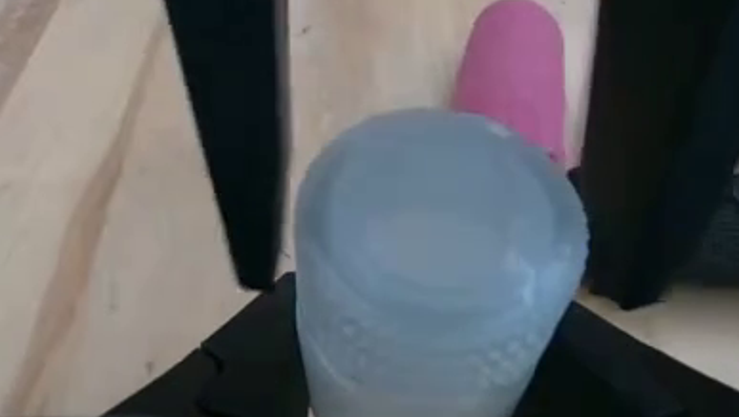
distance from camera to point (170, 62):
25.3 centimeters
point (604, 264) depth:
7.8 centimeters
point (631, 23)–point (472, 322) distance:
4.4 centimeters
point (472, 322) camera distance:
6.7 centimeters
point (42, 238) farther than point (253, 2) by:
12.3 centimeters
